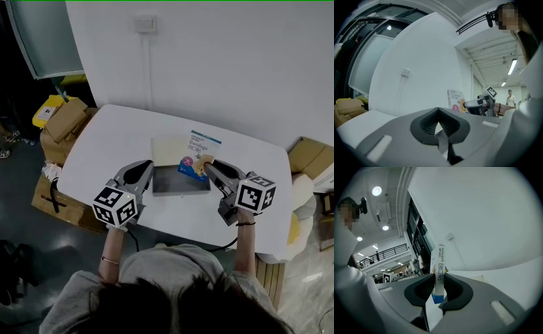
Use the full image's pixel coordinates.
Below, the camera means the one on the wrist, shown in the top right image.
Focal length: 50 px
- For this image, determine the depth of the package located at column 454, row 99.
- Approximately 190 millimeters.
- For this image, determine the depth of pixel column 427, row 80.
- Approximately 675 millimeters.
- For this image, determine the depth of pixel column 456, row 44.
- Approximately 1154 millimeters.
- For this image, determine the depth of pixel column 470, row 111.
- Approximately 193 millimeters.
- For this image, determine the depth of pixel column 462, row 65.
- Approximately 1331 millimeters.
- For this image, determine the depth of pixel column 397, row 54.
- Approximately 462 millimeters.
